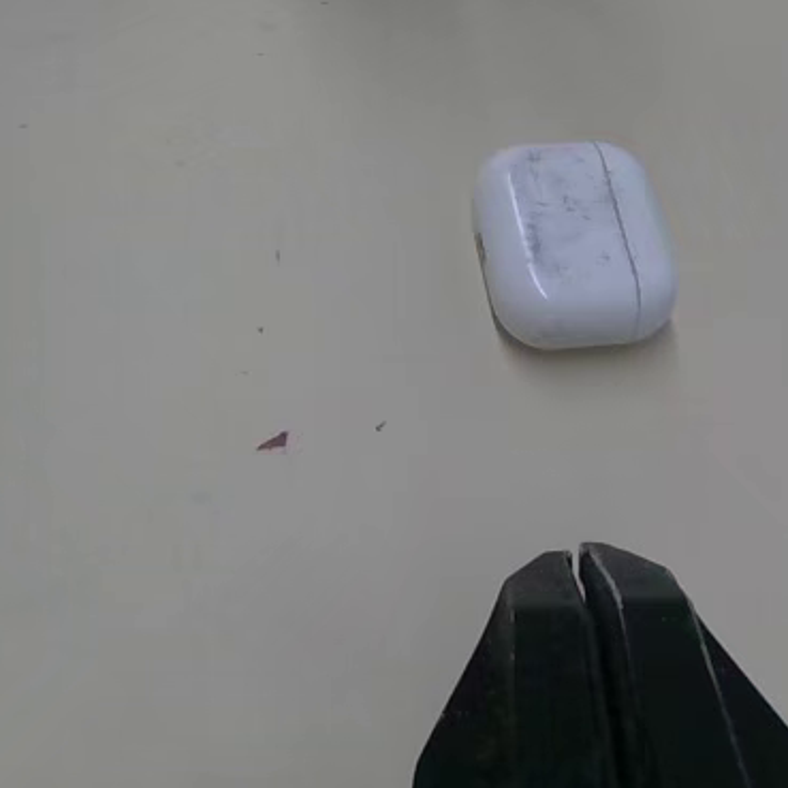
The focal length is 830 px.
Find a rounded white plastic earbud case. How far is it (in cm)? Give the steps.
Pixel: (573, 238)
Edge pixels: (559, 144), (588, 345)
Span in pixels = √((588 − 559)² + (345 − 144)²) = 203 px
Actual span ≈ 4.9 cm
Distance = focal length × actual span / span in pixels = 830 × 4.9 / 203 = 20.0 cm
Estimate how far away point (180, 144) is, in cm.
19.4
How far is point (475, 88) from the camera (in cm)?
21.8
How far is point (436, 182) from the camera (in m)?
0.205
